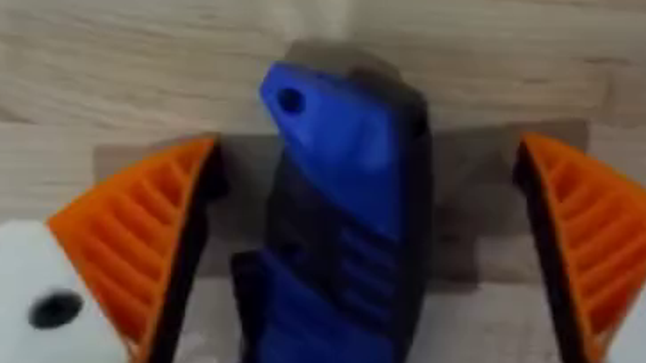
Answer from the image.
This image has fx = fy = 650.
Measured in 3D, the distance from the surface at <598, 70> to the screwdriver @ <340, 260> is 3.8 in.
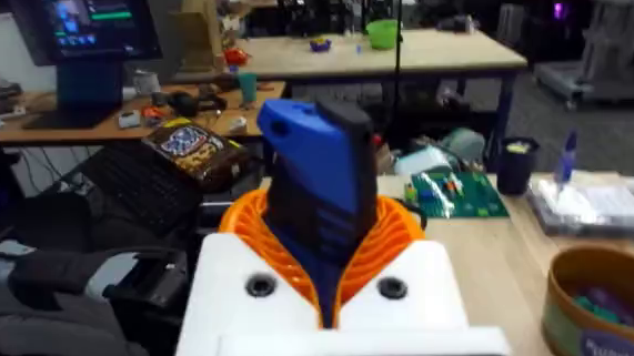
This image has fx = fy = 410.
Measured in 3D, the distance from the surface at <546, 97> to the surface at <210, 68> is 121.1 in.
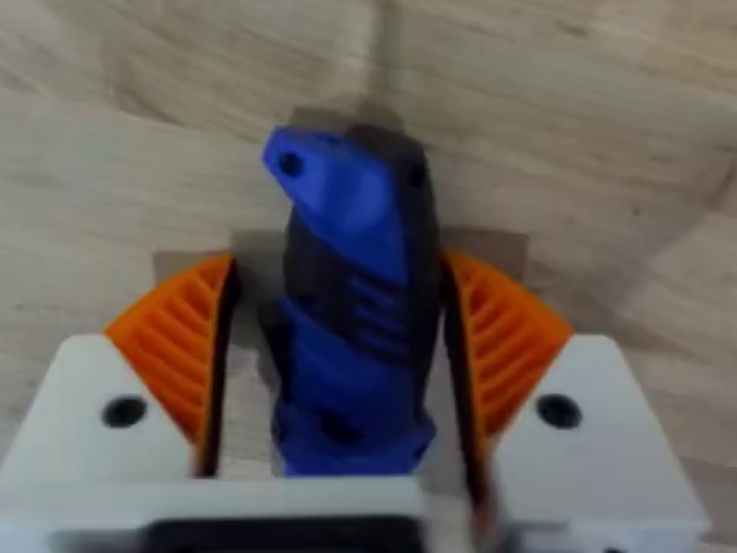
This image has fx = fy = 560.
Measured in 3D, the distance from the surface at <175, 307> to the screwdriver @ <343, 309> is 2.1 in.
